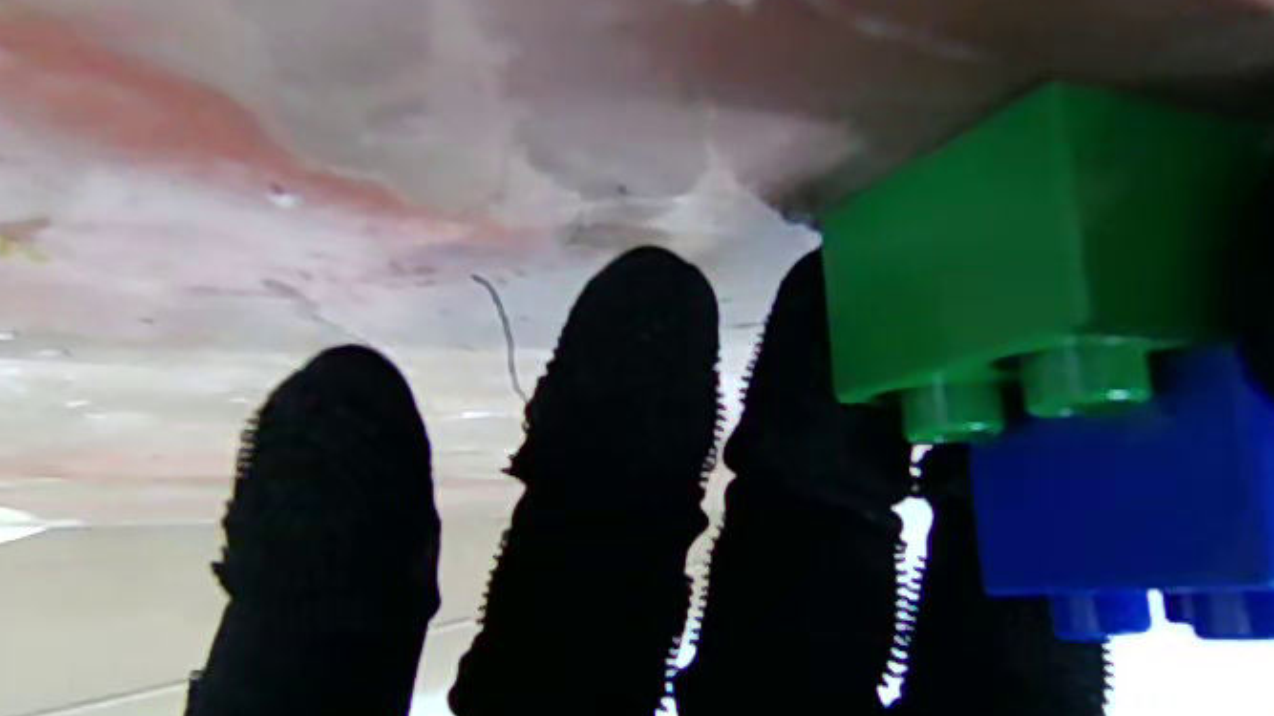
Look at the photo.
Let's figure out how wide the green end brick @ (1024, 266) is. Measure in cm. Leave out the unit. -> 3.4
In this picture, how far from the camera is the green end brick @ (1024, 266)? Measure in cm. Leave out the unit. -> 7.9
